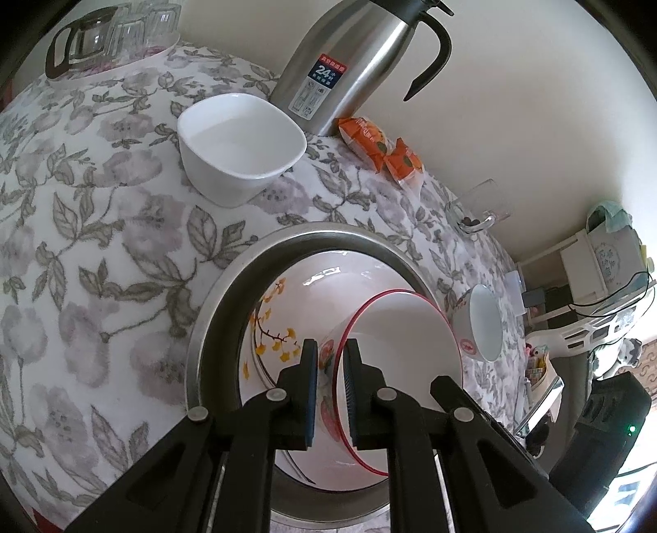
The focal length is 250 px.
Operator: Depth estimate for the spot at (501, 260), please.
Robot: About 21.9 in from the camera.
Operator: how far is it the spot at (311, 364) to the red-rimmed white bowl seen at (407, 340)
Robot: Estimated: 4.0 in.
Operator: Taking the steel basin seen at (230, 287) as the closer one, how much farther is the red-rimmed white bowl seen at (407, 340)?
Robot: It's 1.6 in deeper.
Operator: Checking: how far is the white square bowl seen at (242, 144) from the steel basin seen at (230, 287)?
Robot: Estimated: 7.5 in.
Operator: How far does the camera sit from the white square bowl seen at (242, 144)?
Robot: Roughly 9.3 in from the viewpoint.
Operator: Distance between the larger flower-painted white bowl seen at (288, 304) and the spot at (429, 184) please
Robot: 16.4 in
Operator: i need the depth for the larger flower-painted white bowl seen at (288, 304)
Robot: 6.7 in or so.
